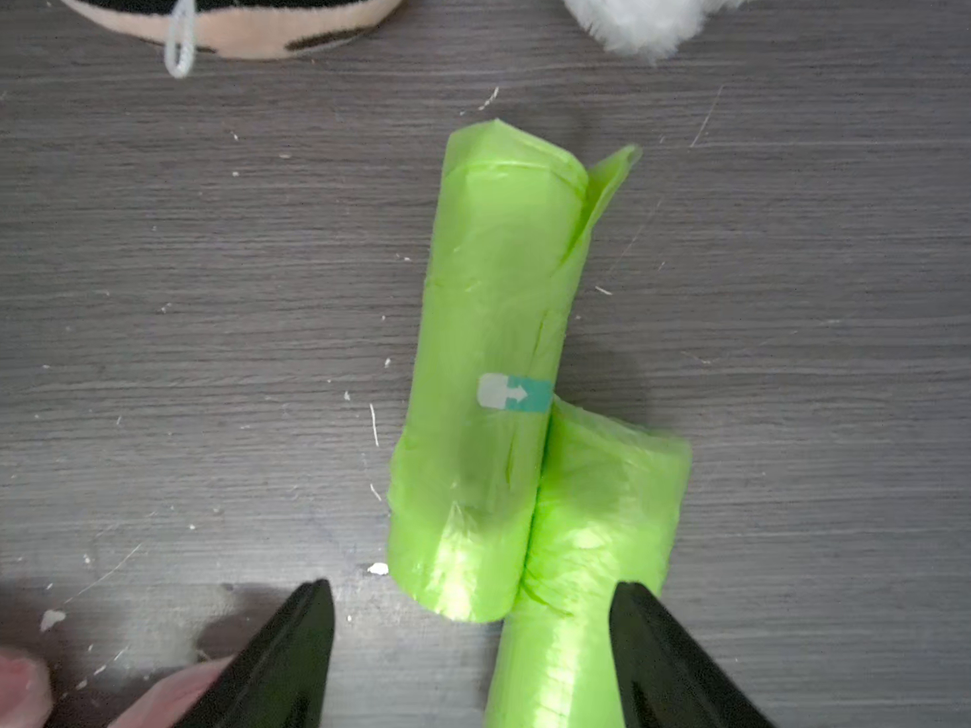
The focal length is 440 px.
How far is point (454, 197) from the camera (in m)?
0.140
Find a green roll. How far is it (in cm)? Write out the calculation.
Pixel: (522, 201)
Endpoints: (416, 601), (545, 142)
Span in the image = √((545 − 416)² + (601 − 142)²) = 477 px
Actual span ≈ 14.0 cm
Depth = focal length × actual span ÷ span in the image = 440 × 14.0 ÷ 477 = 12.9 cm
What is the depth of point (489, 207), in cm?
13.5
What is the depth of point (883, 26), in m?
0.184
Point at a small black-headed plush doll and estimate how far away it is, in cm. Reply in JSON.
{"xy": [235, 2], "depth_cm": 12.0}
